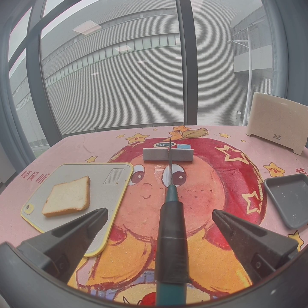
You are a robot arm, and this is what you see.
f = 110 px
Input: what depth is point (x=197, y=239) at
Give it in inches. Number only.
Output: 4
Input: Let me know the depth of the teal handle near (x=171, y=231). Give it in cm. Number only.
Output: 7
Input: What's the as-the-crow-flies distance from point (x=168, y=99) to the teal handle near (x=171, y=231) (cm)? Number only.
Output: 84
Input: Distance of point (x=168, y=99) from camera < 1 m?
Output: yes
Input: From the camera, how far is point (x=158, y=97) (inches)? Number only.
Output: 30
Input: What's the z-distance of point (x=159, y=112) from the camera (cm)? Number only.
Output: 83
